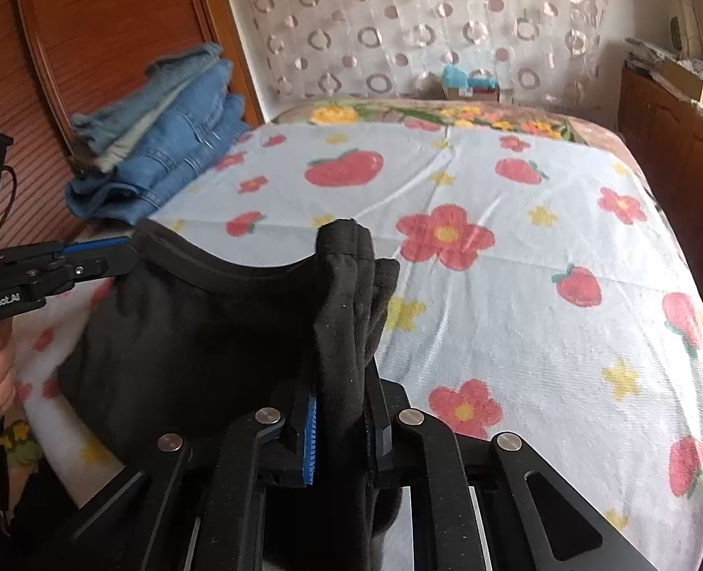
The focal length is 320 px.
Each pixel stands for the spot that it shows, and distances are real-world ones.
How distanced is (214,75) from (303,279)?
37.4cm

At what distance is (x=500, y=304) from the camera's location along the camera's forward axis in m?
0.167

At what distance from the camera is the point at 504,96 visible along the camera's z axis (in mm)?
1533

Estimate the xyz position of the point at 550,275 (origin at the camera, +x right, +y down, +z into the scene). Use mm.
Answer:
(126, -5, 173)

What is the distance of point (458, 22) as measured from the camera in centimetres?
128.8

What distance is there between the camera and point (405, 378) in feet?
0.490

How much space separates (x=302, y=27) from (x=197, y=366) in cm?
219.3

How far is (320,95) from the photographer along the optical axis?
190.8 cm

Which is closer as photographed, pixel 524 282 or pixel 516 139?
pixel 524 282

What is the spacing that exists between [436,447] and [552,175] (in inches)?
11.16

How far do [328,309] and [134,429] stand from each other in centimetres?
12.5

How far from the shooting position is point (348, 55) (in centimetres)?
163.9

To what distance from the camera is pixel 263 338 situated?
0.503 feet

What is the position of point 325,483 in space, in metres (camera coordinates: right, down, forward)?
(-0.007, 0.060, 0.084)

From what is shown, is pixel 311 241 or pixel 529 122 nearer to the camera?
pixel 311 241

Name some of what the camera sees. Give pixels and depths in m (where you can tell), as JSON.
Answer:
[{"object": "black elastic-waist fabric pants", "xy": [220, 344], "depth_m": 0.158}, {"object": "strawberry-print bed sheet", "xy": [527, 292], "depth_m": 0.169}, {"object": "wooden headboard", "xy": [101, 32]}]

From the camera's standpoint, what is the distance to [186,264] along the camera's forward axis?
172 millimetres

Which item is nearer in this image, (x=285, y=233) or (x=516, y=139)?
(x=285, y=233)
